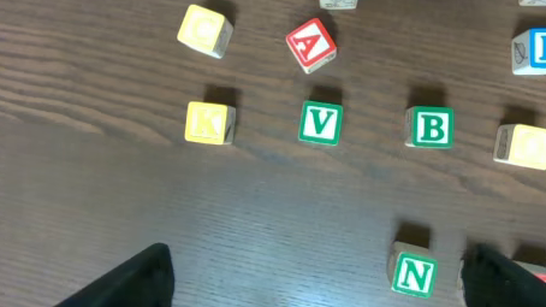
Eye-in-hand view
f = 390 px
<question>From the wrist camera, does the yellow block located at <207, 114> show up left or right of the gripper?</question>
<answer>From the hand's current position, the yellow block located at <207, 114> is to the left.</answer>
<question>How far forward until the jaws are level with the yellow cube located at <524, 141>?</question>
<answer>The forward distance from the fingertips along the tool axis to the yellow cube located at <524, 141> is 18.5 centimeters.</answer>
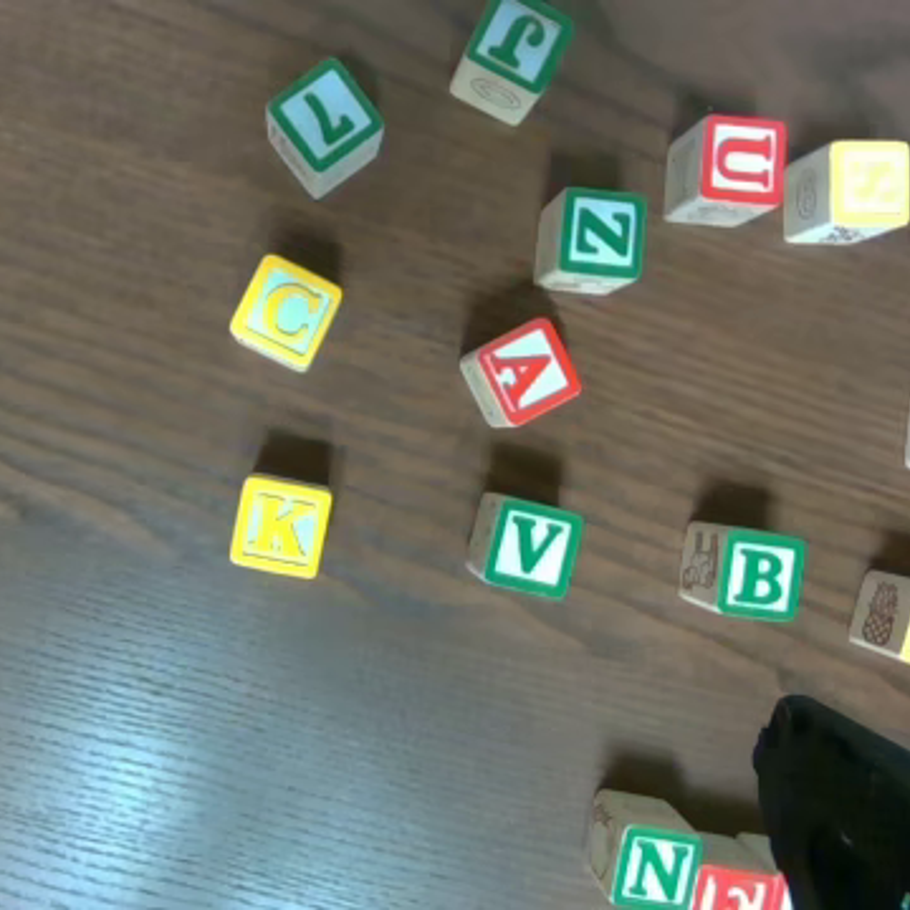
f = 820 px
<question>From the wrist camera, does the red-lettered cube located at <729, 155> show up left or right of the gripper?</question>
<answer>From the hand's current position, the red-lettered cube located at <729, 155> is to the right.</answer>
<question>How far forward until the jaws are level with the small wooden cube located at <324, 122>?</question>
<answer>The forward distance from the fingertips along the tool axis to the small wooden cube located at <324, 122> is 22.6 centimeters.</answer>
